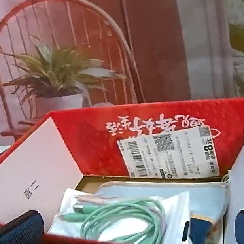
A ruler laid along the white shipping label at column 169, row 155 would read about 13cm.
